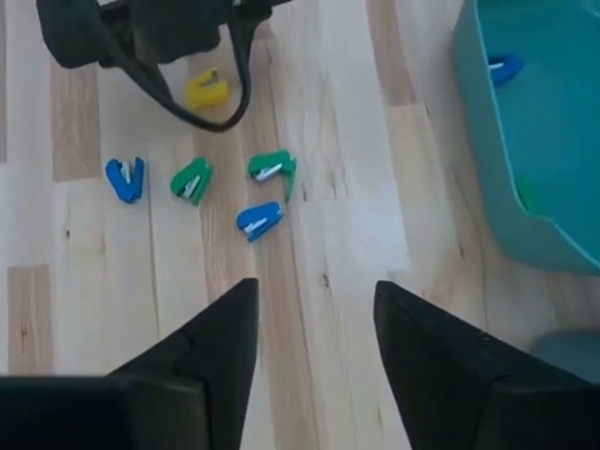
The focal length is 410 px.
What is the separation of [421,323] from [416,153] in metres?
0.310

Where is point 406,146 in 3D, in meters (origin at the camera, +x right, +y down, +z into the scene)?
(0.095, -0.070, 0.367)

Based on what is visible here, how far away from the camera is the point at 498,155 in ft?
0.982

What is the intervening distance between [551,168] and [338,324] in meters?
0.231

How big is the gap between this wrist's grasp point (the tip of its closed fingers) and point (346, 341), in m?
0.244

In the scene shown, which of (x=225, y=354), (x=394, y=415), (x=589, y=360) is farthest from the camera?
(x=394, y=415)

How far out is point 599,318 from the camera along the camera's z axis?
343 millimetres

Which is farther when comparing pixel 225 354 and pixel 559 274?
pixel 559 274

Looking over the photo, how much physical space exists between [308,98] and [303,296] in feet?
0.591

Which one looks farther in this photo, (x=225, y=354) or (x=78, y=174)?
(x=78, y=174)

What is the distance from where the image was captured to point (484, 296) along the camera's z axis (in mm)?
345

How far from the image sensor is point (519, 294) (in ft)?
1.134

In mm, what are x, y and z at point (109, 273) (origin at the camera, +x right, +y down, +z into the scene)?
(-167, 42, 346)

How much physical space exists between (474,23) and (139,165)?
293mm

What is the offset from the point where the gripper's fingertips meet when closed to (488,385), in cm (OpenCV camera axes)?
(2.1, 0.4, -5.1)

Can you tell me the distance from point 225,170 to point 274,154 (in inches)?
1.88

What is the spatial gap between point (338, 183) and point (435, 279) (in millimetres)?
117

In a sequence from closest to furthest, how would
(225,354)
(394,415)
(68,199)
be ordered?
(225,354) → (394,415) → (68,199)

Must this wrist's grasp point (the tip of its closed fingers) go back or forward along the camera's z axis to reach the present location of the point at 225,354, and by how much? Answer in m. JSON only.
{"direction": "back", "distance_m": 0.041}

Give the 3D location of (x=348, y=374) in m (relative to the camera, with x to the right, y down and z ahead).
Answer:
(0.039, 0.122, 0.333)

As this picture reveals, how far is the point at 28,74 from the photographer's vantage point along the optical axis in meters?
0.376

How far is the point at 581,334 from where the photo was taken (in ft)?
0.980

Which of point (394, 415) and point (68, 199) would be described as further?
point (68, 199)

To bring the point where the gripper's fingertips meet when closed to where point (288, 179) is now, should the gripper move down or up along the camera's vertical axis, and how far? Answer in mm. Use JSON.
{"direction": "up", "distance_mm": 59}

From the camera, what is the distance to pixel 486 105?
1.006ft

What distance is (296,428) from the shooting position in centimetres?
32.6

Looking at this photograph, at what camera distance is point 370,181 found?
361 mm
